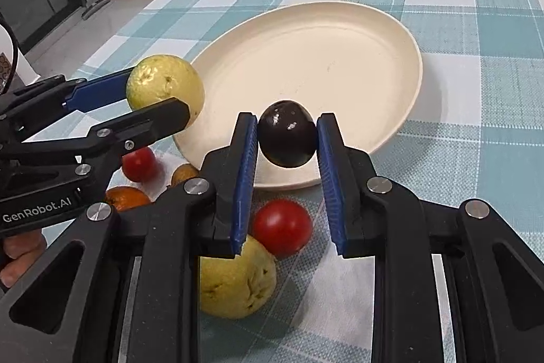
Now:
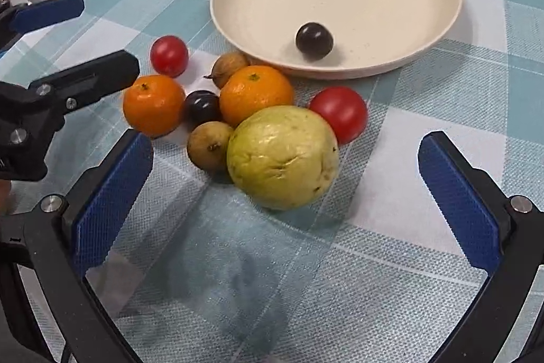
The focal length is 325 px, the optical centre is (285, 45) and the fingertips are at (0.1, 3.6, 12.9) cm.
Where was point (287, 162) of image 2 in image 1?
[215, 288]
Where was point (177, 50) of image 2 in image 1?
[144, 157]
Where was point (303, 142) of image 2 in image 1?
[228, 271]
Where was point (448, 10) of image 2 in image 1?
[409, 88]
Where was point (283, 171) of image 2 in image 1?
[213, 294]
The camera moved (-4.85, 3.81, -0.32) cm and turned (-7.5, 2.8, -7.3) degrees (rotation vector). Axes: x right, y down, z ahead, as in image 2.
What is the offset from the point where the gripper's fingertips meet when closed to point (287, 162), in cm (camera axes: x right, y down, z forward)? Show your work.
Match in image 1: (215, 288)
Lens distortion: too large to triangulate
Depth by eye ≈ 12.2 cm
Right of the camera ≈ 0.1 cm
Down from the camera ≈ 4.6 cm
Offset = (right, down, depth) - fingertips = (0.1, 4.6, 12.2) - (0.1, 3.6, 12.9) = (0.0, 1.0, -0.7) cm
Between the fingers? yes
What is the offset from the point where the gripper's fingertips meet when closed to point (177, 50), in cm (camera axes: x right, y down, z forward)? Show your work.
Match in image 1: (144, 157)
Lens distortion: too large to triangulate
Depth by eye ≈ 22.0 cm
Right of the camera ≈ -7.6 cm
Down from the camera ≈ 0.3 cm
Offset = (right, down, depth) - fingertips = (-7.6, 0.3, 22.0) - (0.1, 3.6, 12.9) = (-7.7, -3.3, 9.1) cm
Between the fingers? no
